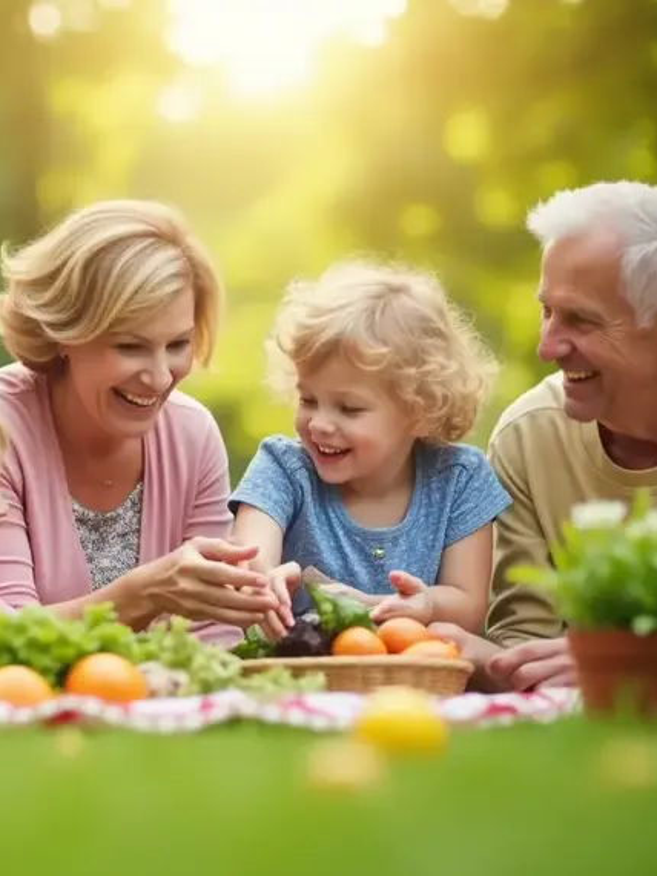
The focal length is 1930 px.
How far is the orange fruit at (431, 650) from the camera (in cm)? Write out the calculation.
Opposite edges: (401, 651), (460, 656)
Physical span ≈ 14.5 cm
Apparent span = √((460 - 401)² + (656 - 651)²) = 59 px
Distance = focal length · physical span / apparent span = 1930 · 14.5 / 59 = 474.3 cm
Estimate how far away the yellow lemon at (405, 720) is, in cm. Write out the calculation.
Opposite edges: (352, 726), (447, 727)
Physical span ≈ 16.8 cm
Apparent span = √((447 - 352)² + (727 - 726)²) = 95 px
Distance = focal length · physical span / apparent span = 1930 · 16.8 / 95 = 341.3 cm
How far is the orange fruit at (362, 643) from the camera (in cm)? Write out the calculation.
Opposite edges: (330, 648), (386, 648)
Physical span ≈ 14.1 cm
Apparent span = 386 - 330 = 56 px
Distance = focal length · physical span / apparent span = 1930 · 14.1 / 56 = 485.9 cm
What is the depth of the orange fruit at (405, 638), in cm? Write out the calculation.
Opposite edges: (383, 644), (424, 625)
Physical span ≈ 11.5 cm
Apparent span = √((424 - 383)² + (644 - 625)²) = 45 px
Distance = focal length · physical span / apparent span = 1930 · 11.5 / 45 = 493.2 cm
